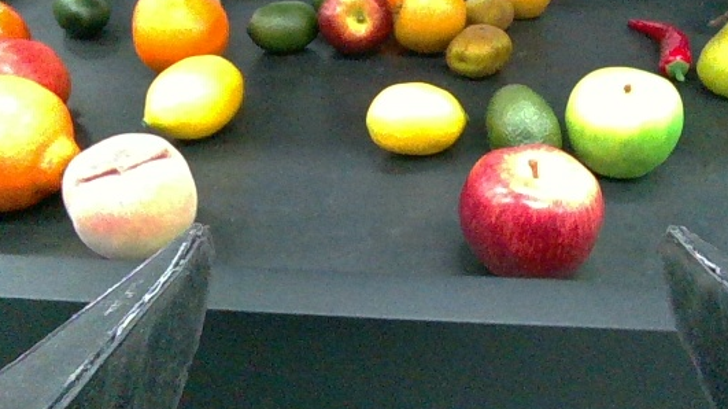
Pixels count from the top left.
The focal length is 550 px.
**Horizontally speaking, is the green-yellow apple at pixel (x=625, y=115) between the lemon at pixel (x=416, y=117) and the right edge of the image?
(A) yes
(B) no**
A

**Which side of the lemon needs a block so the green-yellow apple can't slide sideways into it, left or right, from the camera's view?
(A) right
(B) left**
A

